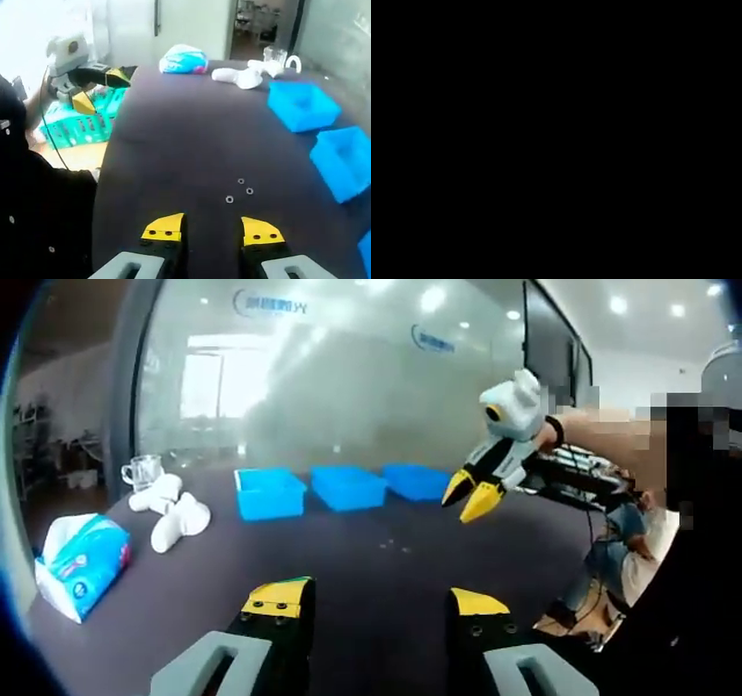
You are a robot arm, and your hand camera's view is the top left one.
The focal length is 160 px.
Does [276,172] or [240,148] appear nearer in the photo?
[276,172]

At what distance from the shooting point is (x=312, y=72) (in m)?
0.506

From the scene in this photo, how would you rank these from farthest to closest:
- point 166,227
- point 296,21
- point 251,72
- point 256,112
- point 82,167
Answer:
point 82,167 → point 296,21 → point 251,72 → point 256,112 → point 166,227

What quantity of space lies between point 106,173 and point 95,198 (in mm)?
44

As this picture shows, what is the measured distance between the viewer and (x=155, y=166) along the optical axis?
0.238 m

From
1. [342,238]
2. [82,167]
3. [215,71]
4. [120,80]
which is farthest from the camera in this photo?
[82,167]

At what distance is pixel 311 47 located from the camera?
1.528 feet

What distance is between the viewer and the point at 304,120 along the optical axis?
0.827ft

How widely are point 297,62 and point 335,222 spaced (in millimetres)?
664

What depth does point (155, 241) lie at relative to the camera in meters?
0.074

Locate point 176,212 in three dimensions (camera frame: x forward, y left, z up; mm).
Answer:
(187, 13, -88)

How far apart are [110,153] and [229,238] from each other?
0.220 m

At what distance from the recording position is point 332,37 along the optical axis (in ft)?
1.101

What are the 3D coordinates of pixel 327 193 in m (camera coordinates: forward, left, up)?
(0.173, -0.216, -0.087)

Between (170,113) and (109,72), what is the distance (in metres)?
0.148

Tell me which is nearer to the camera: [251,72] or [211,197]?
[211,197]

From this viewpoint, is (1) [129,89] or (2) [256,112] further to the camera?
(1) [129,89]

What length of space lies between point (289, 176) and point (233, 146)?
0.101m

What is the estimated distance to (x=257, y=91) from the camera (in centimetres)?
39.0

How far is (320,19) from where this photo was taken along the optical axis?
0.355 meters

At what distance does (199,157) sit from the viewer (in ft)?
0.806

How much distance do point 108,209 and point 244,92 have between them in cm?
38.5

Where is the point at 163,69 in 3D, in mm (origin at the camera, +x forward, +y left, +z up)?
(471, 73, 212)
